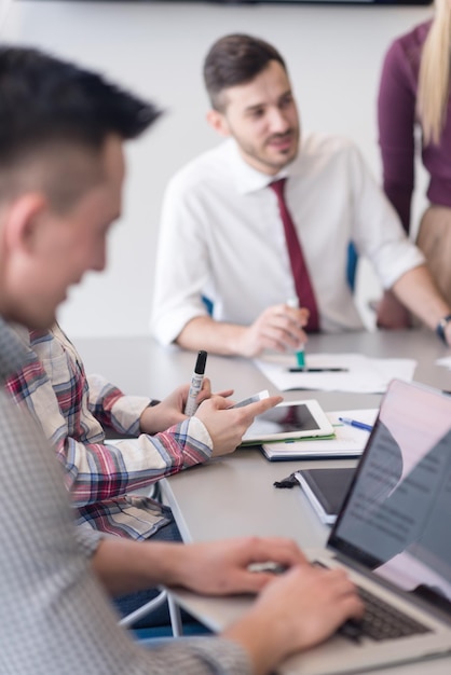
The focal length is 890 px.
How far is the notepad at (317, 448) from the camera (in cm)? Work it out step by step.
Opposite edges: (263, 445), (368, 440)
True size parallel to the image plane ≈ 16.9 cm
Size in pixels = sqrt((368 - 263)^2 + (445 - 440)^2) = 105 px
Distance from the camera = focal length * true size / size in pixels = 890 * 16.9 / 105 = 143.2 cm
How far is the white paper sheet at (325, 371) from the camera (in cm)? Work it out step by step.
Opposite edges: (260, 371), (414, 375)
True size parallel to the image plane ≈ 33.4 cm
Size in pixels = sqrt((414 - 260)^2 + (375 - 371)^2) = 154 px
Distance from the camera = focal length * true size / size in pixels = 890 * 33.4 / 154 = 193.0 cm
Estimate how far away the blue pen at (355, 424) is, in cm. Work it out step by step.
Opposite edges: (338, 418), (372, 429)
True size parallel to the image plane ≈ 6.2 cm
Size in pixels = sqrt((372 - 338)^2 + (429 - 418)^2) = 36 px
Distance from the camera = focal length * true size / size in pixels = 890 * 6.2 / 36 = 153.3 cm
